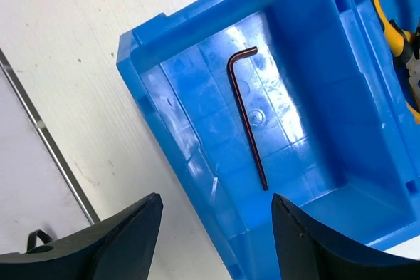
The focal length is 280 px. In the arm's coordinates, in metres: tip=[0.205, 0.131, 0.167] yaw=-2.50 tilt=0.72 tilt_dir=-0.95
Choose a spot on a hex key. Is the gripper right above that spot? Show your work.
Hex key: pixel (245, 119)
Where the gripper would land: (219, 161)
Gap right in the image ≈ 0.026 m
Gap up in the image ≈ 0.045 m
Image right, in the arm's axes = (cos(yaw), sin(yaw)) = (cos(-2.50), sin(-2.50)) = (-0.801, -0.598)
Image up, in the arm's axes = (-sin(yaw), cos(yaw)) = (0.598, -0.801)
Move = gap right × image right + gap up × image up = 0.026 × (-0.801, -0.598) + 0.045 × (0.598, -0.801) = (0.006, -0.052) m
New position = tip + move = (0.205, 0.131) + (0.006, -0.052) = (0.211, 0.079) m
Length of the move = √(0.006² + (-0.052)²) = 0.052 m
Lined up (within 0.02 m)? 0.052 ≥ 0.02, so no
